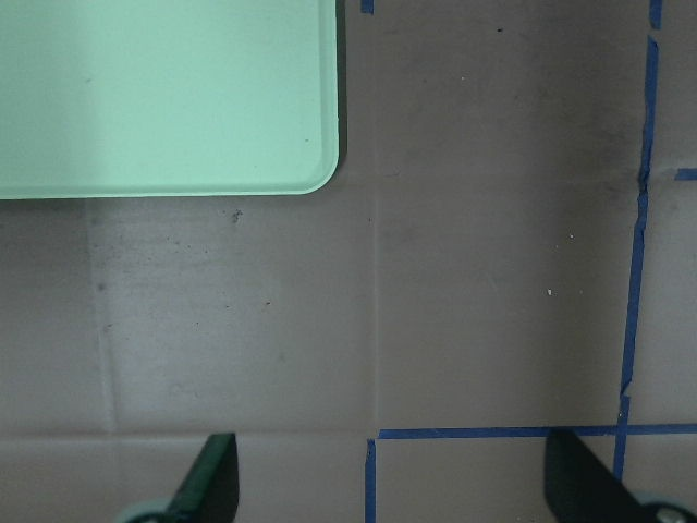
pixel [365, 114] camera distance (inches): 16.8
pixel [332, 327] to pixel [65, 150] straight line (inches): 10.8
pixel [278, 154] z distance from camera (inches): 17.0
